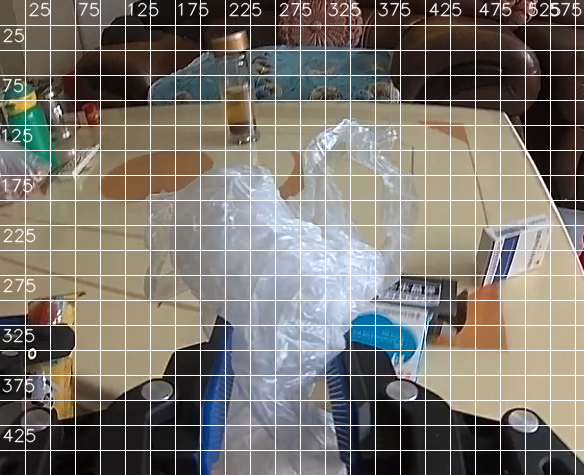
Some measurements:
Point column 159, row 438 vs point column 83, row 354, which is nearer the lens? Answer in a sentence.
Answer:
The nearer one is point column 159, row 438.
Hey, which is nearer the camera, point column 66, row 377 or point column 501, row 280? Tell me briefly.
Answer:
Going with point column 66, row 377.
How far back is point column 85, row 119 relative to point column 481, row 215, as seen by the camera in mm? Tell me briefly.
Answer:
By about 524 millimeters.
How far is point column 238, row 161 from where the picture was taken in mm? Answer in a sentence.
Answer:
The camera is 679 millimeters from point column 238, row 161.
